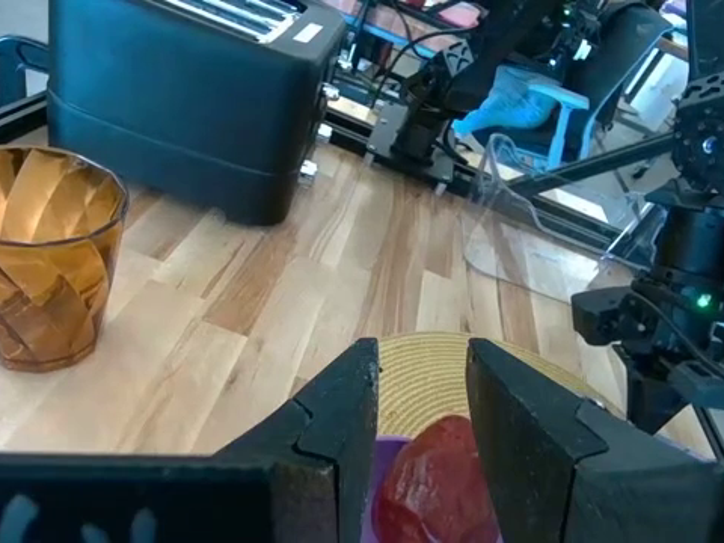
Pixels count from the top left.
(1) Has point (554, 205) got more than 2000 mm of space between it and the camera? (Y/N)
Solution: N
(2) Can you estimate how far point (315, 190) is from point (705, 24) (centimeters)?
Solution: It's about 40.1 cm.
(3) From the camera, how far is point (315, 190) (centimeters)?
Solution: 58.9 cm.
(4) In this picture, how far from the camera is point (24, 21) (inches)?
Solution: The camera is 103.9 in from point (24, 21).
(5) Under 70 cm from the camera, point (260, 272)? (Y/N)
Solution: Y
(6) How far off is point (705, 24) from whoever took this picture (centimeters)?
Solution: 35.8 cm from the camera.
